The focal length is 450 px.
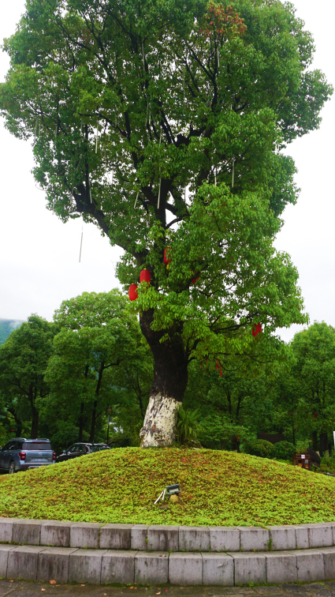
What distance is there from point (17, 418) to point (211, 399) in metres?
13.9

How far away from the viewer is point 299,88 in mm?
10489

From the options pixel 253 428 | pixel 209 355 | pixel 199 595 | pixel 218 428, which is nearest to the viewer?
pixel 199 595

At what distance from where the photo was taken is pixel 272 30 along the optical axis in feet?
32.5

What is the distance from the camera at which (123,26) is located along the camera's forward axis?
9.98 metres

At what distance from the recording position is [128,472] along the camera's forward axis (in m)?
7.90

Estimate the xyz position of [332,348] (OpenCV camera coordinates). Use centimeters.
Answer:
(1151, 345, 3111)

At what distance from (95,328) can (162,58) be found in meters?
18.0

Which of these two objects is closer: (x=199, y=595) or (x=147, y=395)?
(x=199, y=595)

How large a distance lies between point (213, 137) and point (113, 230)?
10.9ft

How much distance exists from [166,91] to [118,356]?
62.4 ft

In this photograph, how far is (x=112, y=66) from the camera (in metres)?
10.9

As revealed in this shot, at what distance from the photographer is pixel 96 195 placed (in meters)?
11.6

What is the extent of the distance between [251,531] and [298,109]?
9.65 meters

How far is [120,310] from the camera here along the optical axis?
2747cm

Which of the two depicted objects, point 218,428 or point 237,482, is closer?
point 237,482

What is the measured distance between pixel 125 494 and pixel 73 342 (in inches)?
763

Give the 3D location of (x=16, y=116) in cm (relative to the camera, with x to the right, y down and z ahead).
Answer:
(-385, -463, 1111)

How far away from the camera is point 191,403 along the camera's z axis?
28.8 m

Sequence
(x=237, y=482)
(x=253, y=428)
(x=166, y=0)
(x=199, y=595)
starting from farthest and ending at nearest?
(x=253, y=428) → (x=166, y=0) → (x=237, y=482) → (x=199, y=595)

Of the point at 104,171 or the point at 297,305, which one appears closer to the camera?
the point at 297,305

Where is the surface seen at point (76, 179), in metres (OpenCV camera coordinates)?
(-2.23, -2.93, 10.82)

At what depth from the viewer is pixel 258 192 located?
9.68 m
